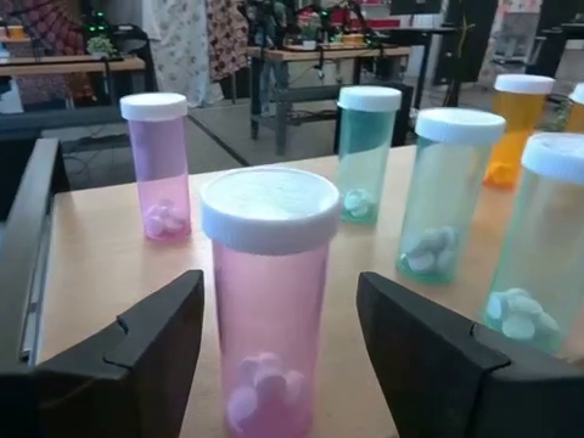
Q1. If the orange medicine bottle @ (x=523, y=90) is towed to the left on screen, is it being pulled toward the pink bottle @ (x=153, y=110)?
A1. Yes

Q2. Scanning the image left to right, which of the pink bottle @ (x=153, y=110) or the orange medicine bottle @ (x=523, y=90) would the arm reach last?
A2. The orange medicine bottle

